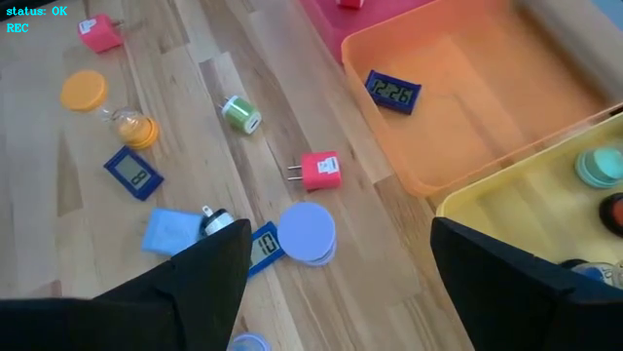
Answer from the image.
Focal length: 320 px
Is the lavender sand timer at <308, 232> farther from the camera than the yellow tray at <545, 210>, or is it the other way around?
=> yellow tray
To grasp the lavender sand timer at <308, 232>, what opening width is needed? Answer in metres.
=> 0.044
